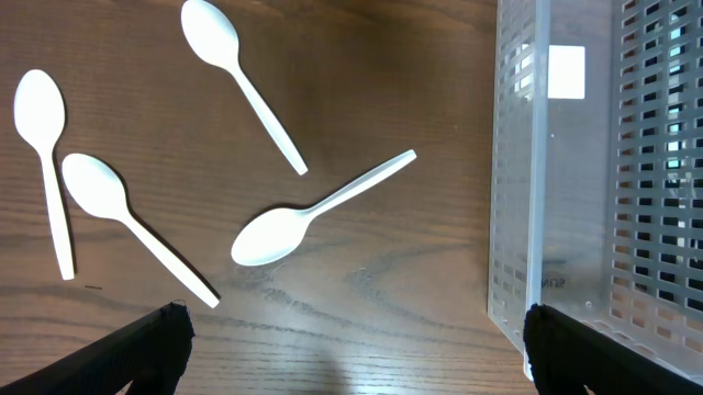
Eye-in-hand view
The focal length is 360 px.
If this photo were flipped top to bottom, which half would the part of the white container at column 597, row 193 appear in, left or right?
Answer:
right
In the camera image, with column numbers increasing rightward, does the white spoon at column 93, row 182 have a larger or smaller column number than the gripper?
Answer:
smaller
Compared with the right side of the image, does the left side show less or more of the white container at column 597, row 193?
Answer:
less
